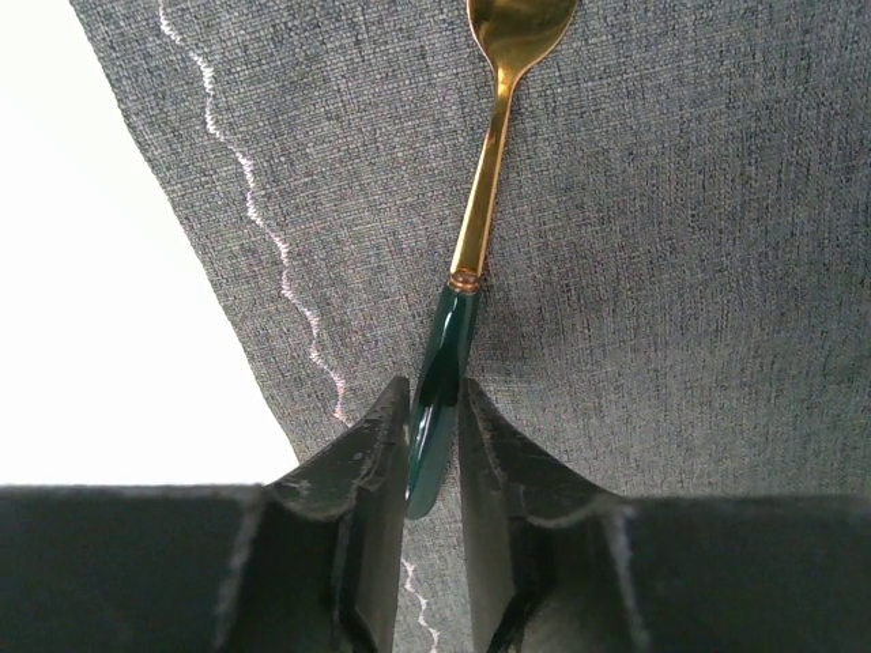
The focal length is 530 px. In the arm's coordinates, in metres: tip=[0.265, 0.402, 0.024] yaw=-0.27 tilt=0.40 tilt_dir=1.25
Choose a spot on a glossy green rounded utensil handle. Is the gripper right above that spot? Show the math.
Glossy green rounded utensil handle: pixel (440, 381)
Going straight down, the gripper lands at: (433, 382)
Offset right in the image ≈ 0.002 m
Offset up in the image ≈ 0.001 m
Image right, in the arm's axes = (cos(yaw), sin(yaw)) = (cos(-0.27), sin(-0.27)) = (0.964, -0.267)
Image up, in the arm's axes = (-sin(yaw), cos(yaw)) = (0.267, 0.964)
Move = offset right × image right + offset up × image up = 0.002 × (0.964, -0.267) + 0.001 × (0.267, 0.964) = (0.002, 0.000) m
Target = tip + move = (0.265, 0.402) + (0.002, 0.000) = (0.267, 0.402) m
Distance to move = √(0.002² + 0.000²) = 0.002 m
Lined up (within 0.02 m)? 0.002 < 0.02, so yes
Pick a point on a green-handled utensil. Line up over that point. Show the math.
Green-handled utensil: pixel (515, 33)
Going straight down, the gripper lands at: (433, 382)
Offset right in the image ≈ 0.018 m
Offset up in the image ≈ 0.088 m
Image right, in the arm's axes = (cos(yaw), sin(yaw)) = (cos(-0.27), sin(-0.27)) = (0.964, -0.267)
Image up, in the arm's axes = (-sin(yaw), cos(yaw)) = (0.267, 0.964)
Move = offset right × image right + offset up × image up = 0.018 × (0.964, -0.267) + 0.088 × (0.267, 0.964) = (0.041, 0.080) m
Target = tip + move = (0.265, 0.402) + (0.041, 0.080) = (0.306, 0.482) m
Distance to move = √(0.041² + 0.080²) = 0.090 m
Lined up to begin with (within 0.02 m)? 0.090 ≥ 0.02, so no
